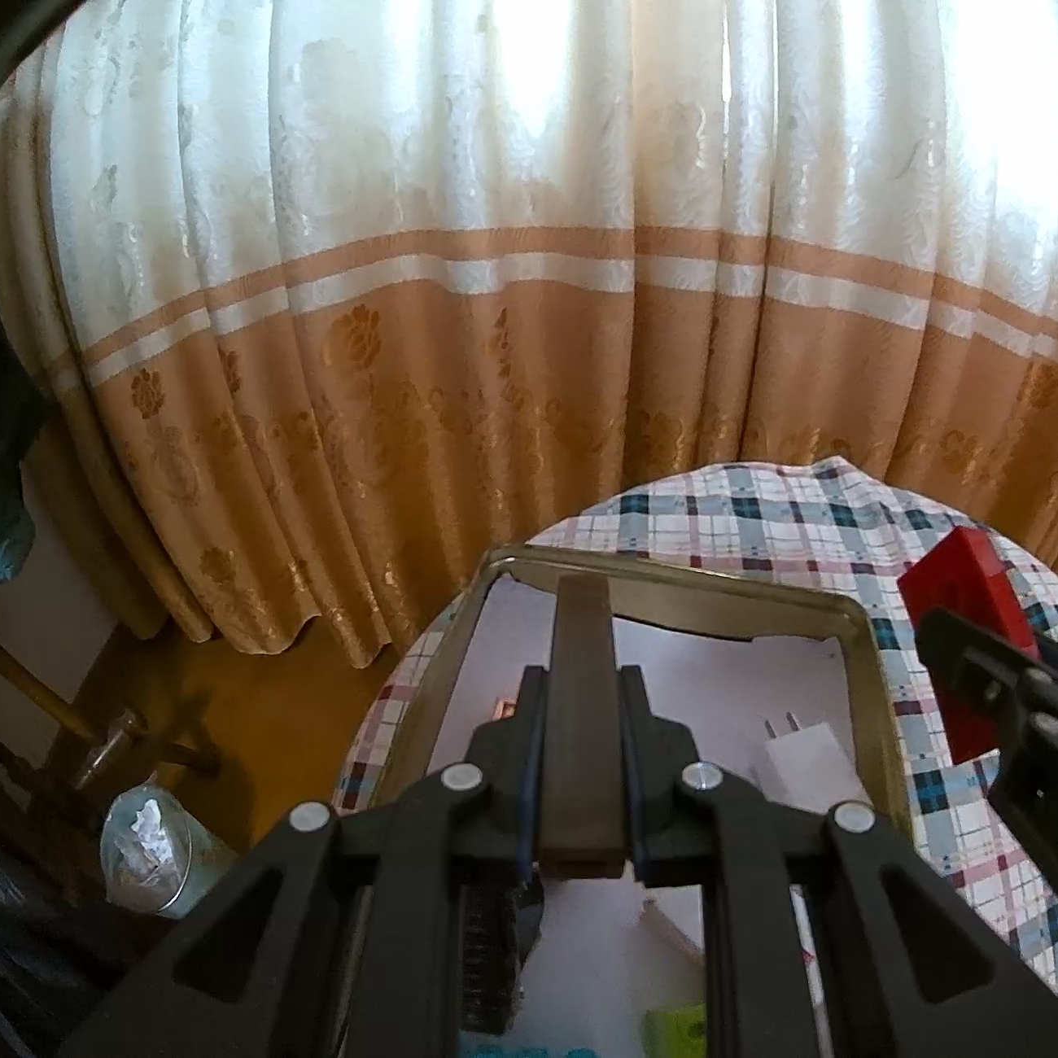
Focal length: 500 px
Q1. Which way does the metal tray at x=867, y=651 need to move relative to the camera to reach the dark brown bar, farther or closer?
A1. Closer

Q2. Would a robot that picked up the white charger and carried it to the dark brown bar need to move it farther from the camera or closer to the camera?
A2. Closer

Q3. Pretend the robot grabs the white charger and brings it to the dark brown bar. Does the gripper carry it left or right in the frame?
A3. Left

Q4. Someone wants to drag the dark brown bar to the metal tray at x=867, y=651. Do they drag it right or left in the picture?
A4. Right

